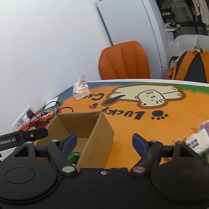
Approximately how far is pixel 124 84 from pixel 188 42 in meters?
0.624

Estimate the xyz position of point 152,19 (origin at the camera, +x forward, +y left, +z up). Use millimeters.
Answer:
(781, -412, 733)

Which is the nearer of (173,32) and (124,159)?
(124,159)

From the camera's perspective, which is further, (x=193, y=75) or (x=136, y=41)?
(x=136, y=41)

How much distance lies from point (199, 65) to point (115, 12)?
2.915 feet

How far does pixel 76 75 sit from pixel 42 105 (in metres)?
0.377

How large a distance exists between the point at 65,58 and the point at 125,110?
27.86 inches

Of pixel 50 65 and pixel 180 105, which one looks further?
pixel 50 65

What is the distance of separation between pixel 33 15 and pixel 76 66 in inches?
22.91

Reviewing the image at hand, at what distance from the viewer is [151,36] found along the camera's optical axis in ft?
2.922

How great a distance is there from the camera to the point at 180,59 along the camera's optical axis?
648 millimetres

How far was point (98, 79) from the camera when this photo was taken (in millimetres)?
1144

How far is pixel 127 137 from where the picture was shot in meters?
0.315

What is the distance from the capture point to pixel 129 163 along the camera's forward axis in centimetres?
24.6

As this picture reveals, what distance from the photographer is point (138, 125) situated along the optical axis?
1.104 feet

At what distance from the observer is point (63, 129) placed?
0.352m

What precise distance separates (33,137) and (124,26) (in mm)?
1175

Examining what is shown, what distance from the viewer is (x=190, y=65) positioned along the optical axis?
57.7cm

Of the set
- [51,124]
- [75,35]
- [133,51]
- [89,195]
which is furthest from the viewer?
[133,51]

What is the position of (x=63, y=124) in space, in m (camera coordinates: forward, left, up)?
(0.350, 0.123, -0.059)

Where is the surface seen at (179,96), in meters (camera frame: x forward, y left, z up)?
(0.368, -0.264, 0.028)

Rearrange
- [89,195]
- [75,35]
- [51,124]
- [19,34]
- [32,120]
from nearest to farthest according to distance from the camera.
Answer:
[89,195], [51,124], [32,120], [19,34], [75,35]

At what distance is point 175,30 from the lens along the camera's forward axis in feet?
4.830
